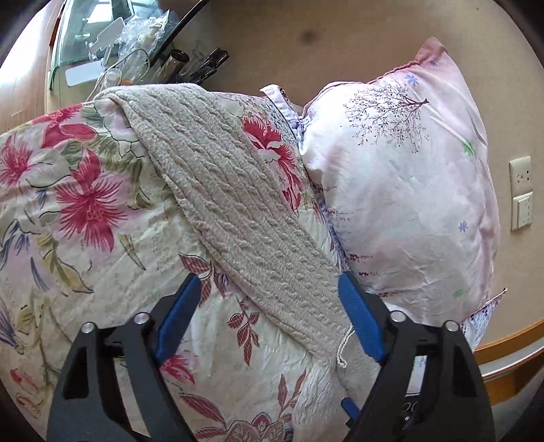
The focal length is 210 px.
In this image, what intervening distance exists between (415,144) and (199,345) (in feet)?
1.012

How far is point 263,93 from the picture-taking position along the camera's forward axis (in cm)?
25.7

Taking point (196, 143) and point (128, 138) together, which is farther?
point (196, 143)

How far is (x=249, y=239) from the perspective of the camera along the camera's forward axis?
0.166 m

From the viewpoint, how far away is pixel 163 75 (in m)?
0.364

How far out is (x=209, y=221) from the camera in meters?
0.139

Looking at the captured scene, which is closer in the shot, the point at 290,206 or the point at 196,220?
the point at 196,220

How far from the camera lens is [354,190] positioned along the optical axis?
242 millimetres

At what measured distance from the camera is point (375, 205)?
0.236 metres

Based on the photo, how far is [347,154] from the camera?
233 mm

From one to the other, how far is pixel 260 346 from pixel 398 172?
241 mm

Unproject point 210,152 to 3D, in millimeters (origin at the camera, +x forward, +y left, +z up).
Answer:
(146, 45, 52)

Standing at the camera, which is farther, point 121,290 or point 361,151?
point 361,151

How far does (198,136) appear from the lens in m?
0.140

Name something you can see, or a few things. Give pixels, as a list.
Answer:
- flowered quilt [78, 211]

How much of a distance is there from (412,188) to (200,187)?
240mm

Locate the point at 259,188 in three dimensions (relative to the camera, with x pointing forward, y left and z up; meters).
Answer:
(0.185, 0.011, 0.030)

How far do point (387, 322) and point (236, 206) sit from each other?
0.427ft
